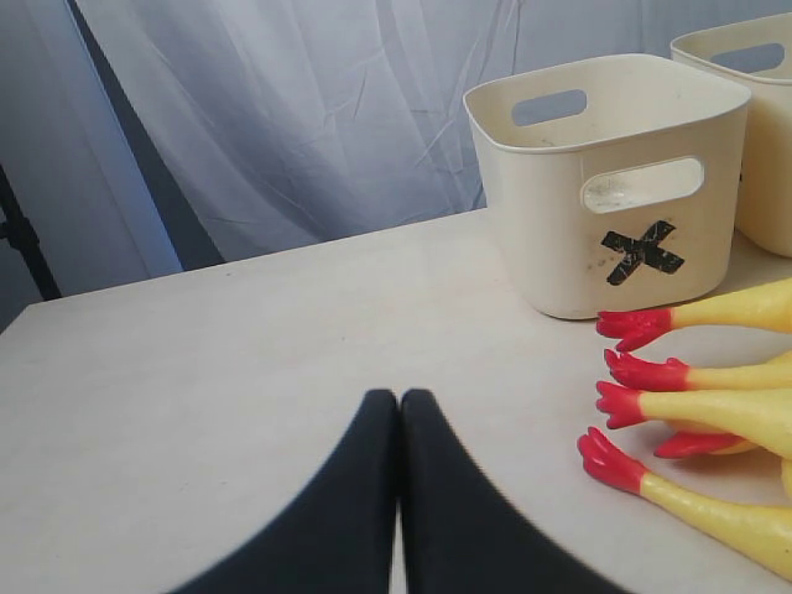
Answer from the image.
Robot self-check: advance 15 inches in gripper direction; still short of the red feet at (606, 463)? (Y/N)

N

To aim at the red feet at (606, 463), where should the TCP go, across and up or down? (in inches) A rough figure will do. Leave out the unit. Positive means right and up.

[+4, -5]

